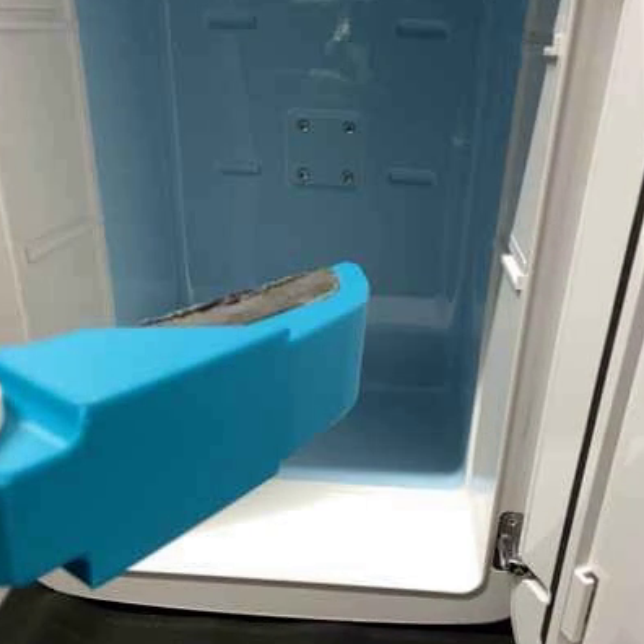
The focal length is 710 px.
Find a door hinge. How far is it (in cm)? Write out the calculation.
Pixel: (508, 560)
Endpoints: (513, 513), (513, 573)
Apparent size = 573 − 513 = 60 px
Actual size ≈ 2.7 cm
Distance from the camera = focal length × actual size / apparent size = 710 × 2.7 / 60 = 32.0 cm
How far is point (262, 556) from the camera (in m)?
0.372
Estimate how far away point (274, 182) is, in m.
0.472
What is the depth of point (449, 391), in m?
0.522
